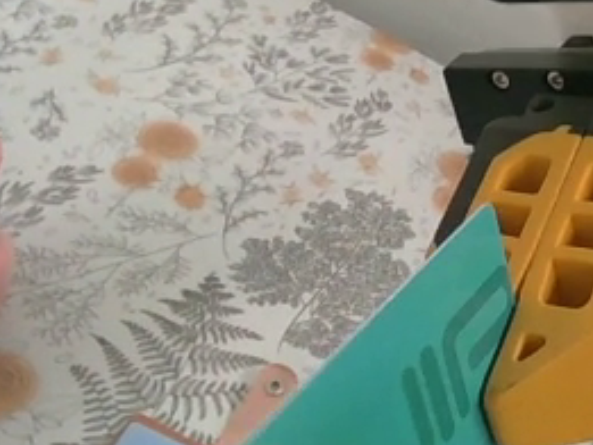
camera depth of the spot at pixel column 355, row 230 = 59.2 cm
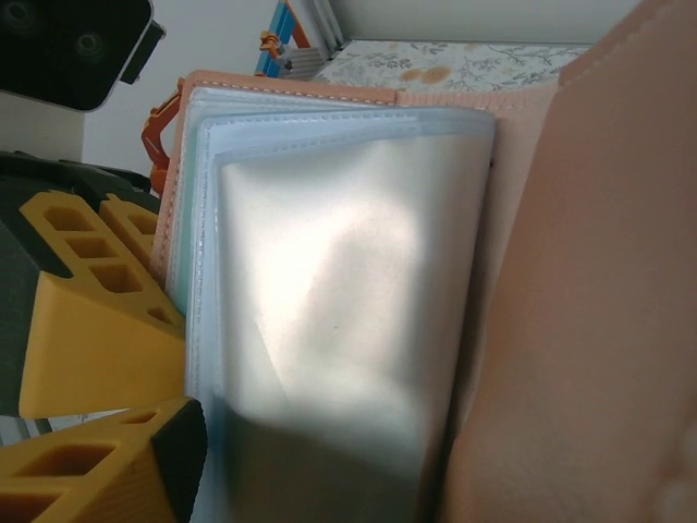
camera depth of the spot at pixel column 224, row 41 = 68.5 cm
